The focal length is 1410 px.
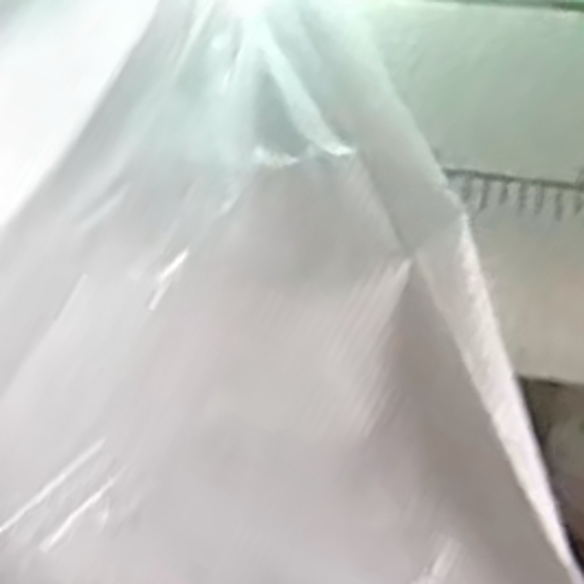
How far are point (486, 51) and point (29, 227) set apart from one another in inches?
5.80

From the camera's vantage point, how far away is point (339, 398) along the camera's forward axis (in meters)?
0.383

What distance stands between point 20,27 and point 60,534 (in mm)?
128

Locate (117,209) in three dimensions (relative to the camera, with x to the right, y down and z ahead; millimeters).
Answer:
(-45, -21, 358)

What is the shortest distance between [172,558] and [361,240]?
9.6cm

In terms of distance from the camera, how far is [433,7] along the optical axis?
421 millimetres

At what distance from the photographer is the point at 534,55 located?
0.411 metres

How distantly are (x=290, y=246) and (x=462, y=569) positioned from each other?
103 mm

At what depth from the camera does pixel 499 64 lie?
410 mm

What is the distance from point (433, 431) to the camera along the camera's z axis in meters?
0.390

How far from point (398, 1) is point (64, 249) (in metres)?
0.136

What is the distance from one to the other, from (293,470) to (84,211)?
91 mm

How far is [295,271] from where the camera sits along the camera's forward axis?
37.2cm

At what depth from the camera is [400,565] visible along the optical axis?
0.392 metres

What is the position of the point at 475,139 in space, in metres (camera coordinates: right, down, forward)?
(0.051, -0.043, 0.396)

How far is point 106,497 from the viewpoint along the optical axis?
321 mm

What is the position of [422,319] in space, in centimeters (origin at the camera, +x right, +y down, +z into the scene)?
(3.5, 0.7, 38.1)

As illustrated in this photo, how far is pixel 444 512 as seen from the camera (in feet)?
1.290
